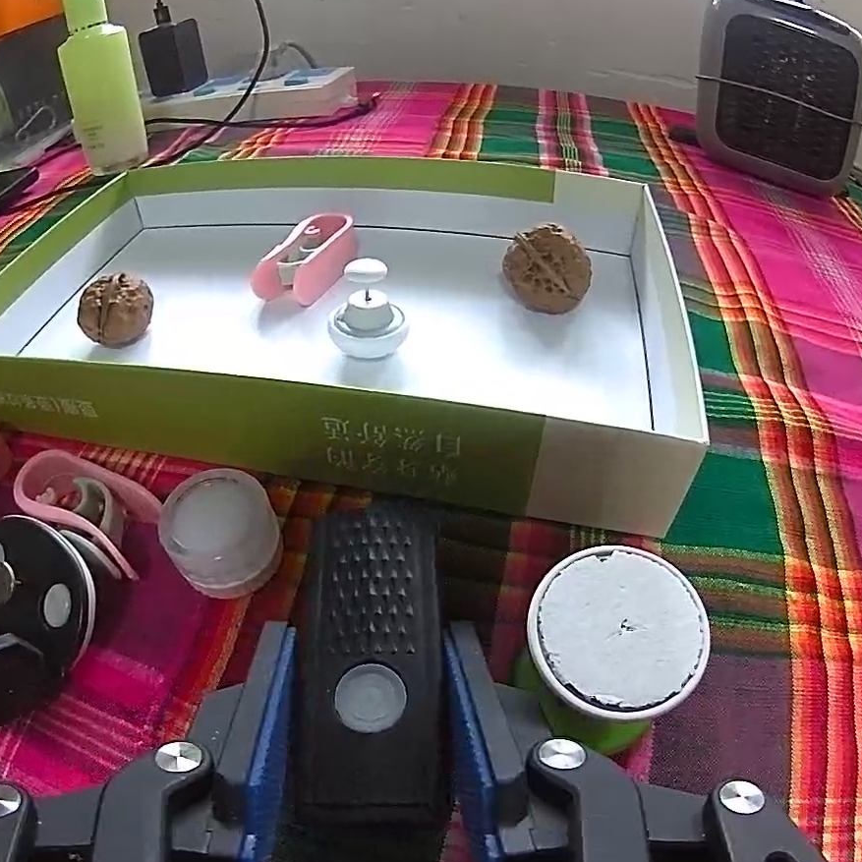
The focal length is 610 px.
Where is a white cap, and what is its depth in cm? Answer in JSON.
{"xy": [221, 531], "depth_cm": 13.3}
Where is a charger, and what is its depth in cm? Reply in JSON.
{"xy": [249, 88], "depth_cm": 37.0}
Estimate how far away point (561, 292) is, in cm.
18.9
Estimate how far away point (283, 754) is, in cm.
9.3
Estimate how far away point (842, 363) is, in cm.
17.8
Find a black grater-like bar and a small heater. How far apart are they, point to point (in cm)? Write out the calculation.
Black grater-like bar: pixel (372, 666), depth ~ 10.6 cm
Small heater: pixel (781, 91), depth ~ 24.5 cm
Gap in the image plane ~ 38.2 cm
Depth gap = 24.5 - 10.6 = 13.9 cm
Straight-line distance = sqrt(gap in the image plane**2 + depth gap**2) = sqrt(38.2**2 + 13.9**2) = 40.7 cm
